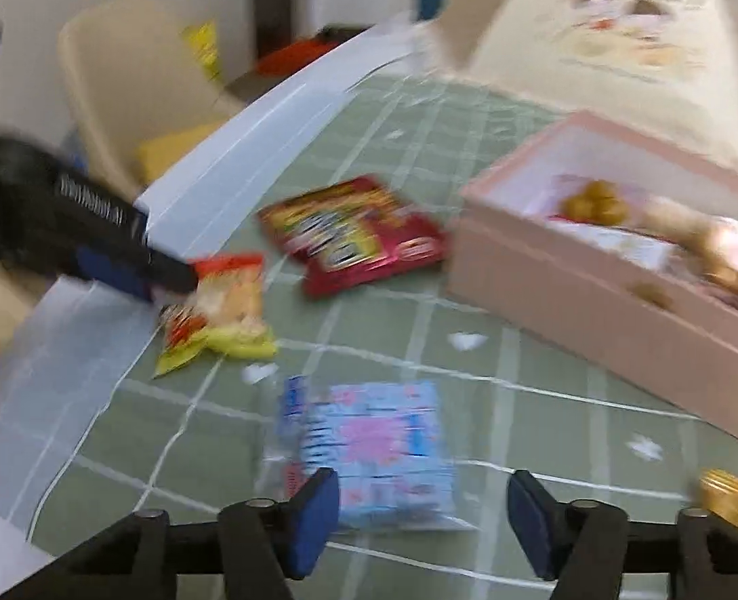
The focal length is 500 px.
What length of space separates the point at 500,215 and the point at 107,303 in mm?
238

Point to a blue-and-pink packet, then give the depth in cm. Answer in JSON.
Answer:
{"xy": [366, 445], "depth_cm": 19.1}

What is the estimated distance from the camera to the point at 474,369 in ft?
0.814

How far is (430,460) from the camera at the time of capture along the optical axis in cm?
18.7

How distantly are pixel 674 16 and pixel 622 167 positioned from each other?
324 mm

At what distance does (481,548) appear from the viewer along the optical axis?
7.01 inches

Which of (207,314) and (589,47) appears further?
(589,47)

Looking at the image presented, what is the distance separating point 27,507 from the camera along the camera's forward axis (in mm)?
183

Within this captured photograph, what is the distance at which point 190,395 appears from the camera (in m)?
0.235

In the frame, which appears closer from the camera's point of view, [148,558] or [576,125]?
[148,558]

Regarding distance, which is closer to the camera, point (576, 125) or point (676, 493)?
point (676, 493)

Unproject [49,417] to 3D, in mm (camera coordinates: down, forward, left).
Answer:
(55, 223, 170)

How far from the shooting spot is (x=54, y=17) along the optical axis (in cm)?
149.5

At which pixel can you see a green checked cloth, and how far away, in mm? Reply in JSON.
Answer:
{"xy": [549, 405], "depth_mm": 231}

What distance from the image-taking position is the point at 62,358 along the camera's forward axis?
25.4 cm

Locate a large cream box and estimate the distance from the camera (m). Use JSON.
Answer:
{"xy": [610, 32], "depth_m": 0.502}

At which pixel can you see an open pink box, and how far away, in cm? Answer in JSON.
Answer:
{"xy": [630, 282], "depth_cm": 20.9}

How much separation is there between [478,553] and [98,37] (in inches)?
47.86

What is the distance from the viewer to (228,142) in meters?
0.460

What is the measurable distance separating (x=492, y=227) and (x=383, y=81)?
42.4 centimetres

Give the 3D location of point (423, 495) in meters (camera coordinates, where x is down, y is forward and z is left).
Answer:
(0.072, 0.176, -0.019)
